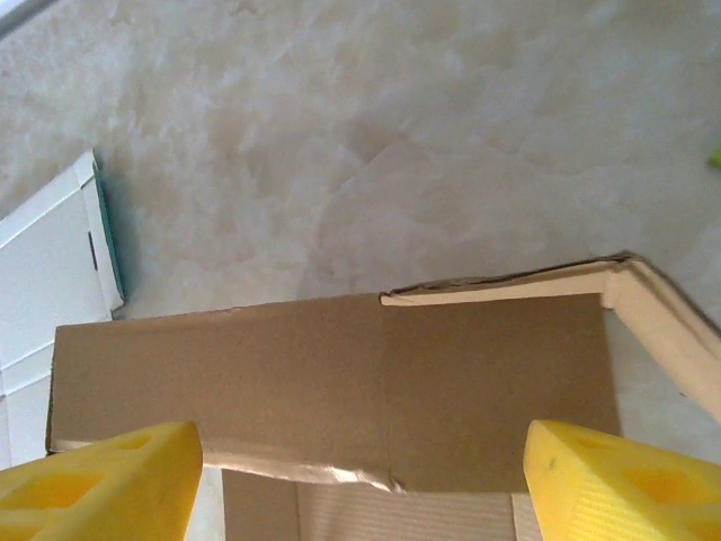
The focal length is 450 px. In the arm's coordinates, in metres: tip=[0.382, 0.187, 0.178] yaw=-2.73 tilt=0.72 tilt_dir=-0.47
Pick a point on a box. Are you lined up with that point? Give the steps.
Box: at (409, 389)
Where the gripper would land if it went straight down: (401, 422)
Error right in the image ≈ 0.002 m
Error up in the image ≈ 0.008 m
Image right, in the arm's axes = (cos(yaw), sin(yaw)) = (cos(-2.73), sin(-2.73)) = (-0.916, -0.400)
Image up, in the arm's axes = (-sin(yaw), cos(yaw)) = (0.400, -0.916)
Move = error right × image right + error up × image up = 0.002 × (-0.916, -0.400) + 0.008 × (0.400, -0.916) = (0.001, -0.008) m
New position = tip + move = (0.382, 0.187) + (0.001, -0.008) = (0.383, 0.179) m
Length of the move = √(0.001² + (-0.008)²) = 0.008 m
Lined up (within 0.02 m)? 0.008 < 0.02, so yes
